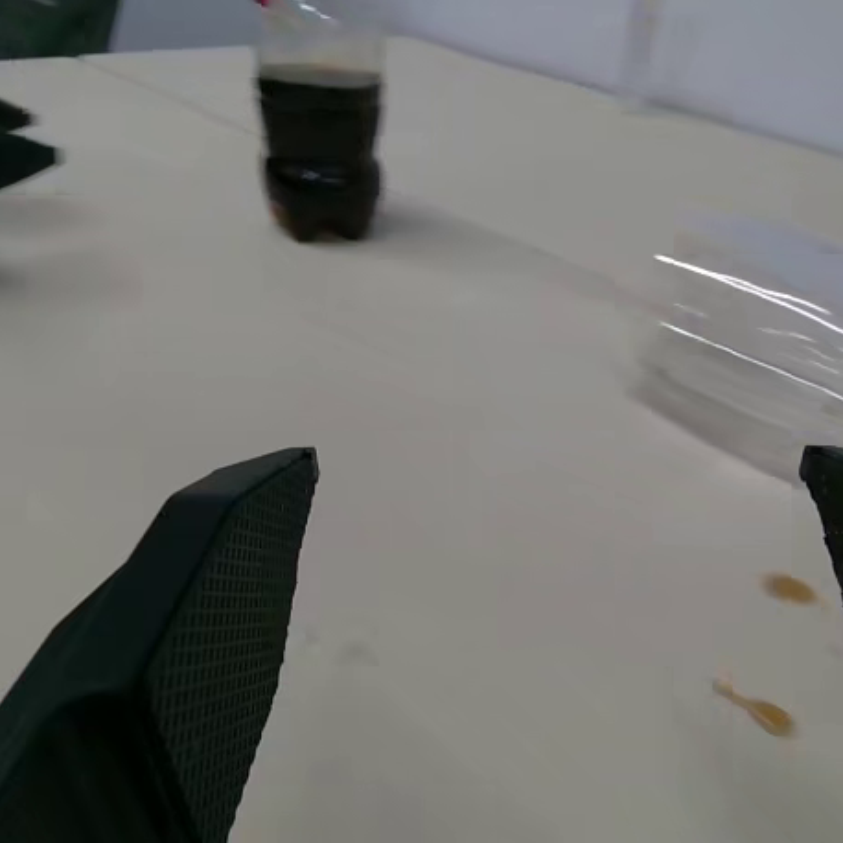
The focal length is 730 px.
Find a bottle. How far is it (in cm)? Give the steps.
Location: (319, 59)
Opposite edges: (260, 100), (382, 98)
Size in pixels = √((382 - 260)² + (100 - 98)²) = 122 px
Physical size ≈ 5.6 cm
Depth = focal length × physical size / size in pixels = 730 × 5.6 / 122 = 33.5 cm
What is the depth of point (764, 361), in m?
0.25
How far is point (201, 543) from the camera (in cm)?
6.8
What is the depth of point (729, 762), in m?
0.16
